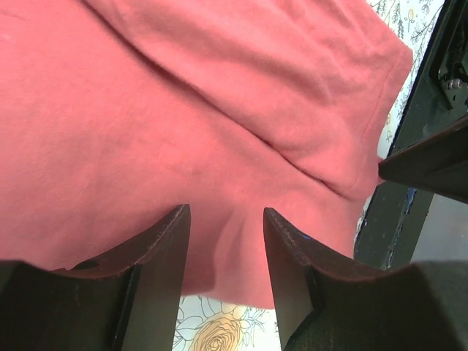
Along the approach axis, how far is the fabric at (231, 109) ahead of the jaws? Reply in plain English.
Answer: The fabric at (231, 109) is 0.042 m ahead.
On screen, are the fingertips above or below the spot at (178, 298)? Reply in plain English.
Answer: In the shot, the fingertips are above the spot at (178, 298).
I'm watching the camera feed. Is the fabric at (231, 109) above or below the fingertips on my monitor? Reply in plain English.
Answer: The fabric at (231, 109) appears above the fingertips in the shot.
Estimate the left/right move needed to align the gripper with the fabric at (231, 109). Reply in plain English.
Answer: Roughly 0.003 m to the right for the fabric at (231, 109).
